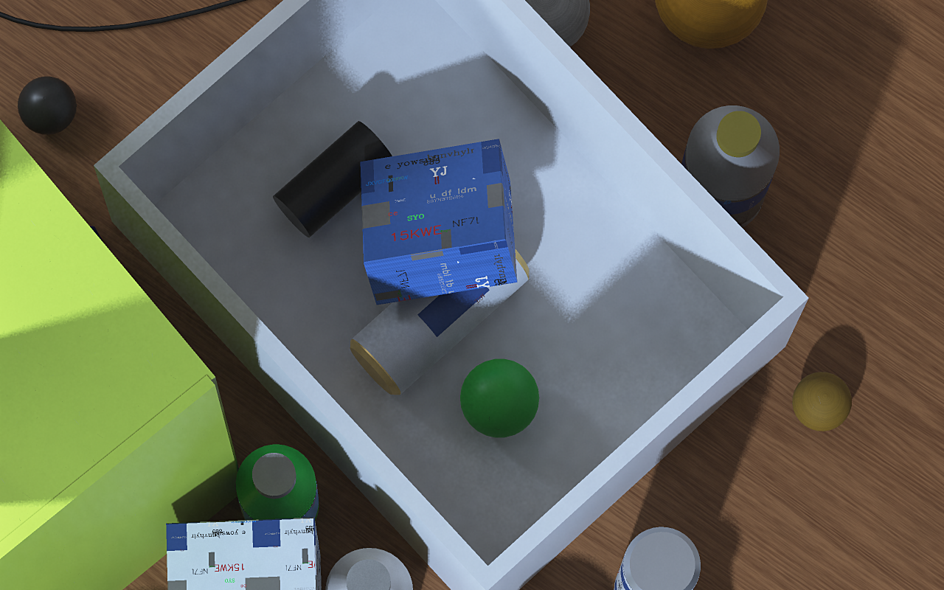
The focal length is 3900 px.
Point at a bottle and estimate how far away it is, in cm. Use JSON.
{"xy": [734, 158], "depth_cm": 271.6}
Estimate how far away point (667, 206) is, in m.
2.760
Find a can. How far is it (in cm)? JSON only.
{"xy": [425, 331], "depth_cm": 278.3}
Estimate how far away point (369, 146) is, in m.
2.824
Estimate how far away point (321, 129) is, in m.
2.867
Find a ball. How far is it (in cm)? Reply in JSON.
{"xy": [821, 401], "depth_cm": 279.0}
